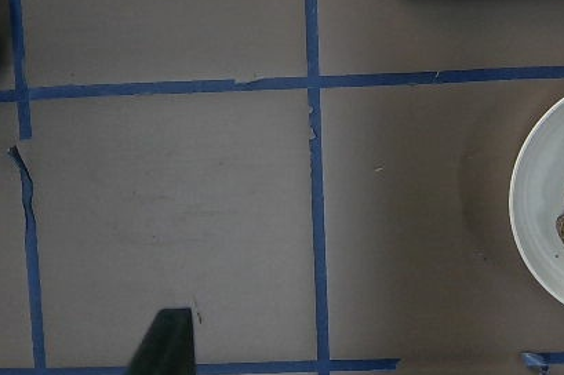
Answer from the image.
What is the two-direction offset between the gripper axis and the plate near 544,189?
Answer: Right 15.4 centimetres, then down 5.8 centimetres.
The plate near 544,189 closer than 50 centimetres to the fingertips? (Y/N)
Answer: Y.
